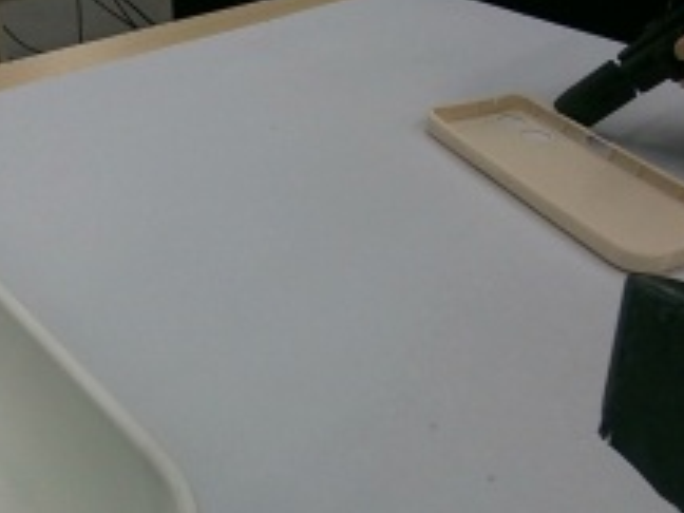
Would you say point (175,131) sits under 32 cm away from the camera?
No.
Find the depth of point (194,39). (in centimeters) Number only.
58.5
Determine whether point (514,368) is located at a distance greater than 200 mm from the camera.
Yes.
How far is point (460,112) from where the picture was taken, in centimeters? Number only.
45.1
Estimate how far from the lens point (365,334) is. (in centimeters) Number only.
28.3
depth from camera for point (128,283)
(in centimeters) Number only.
28.7
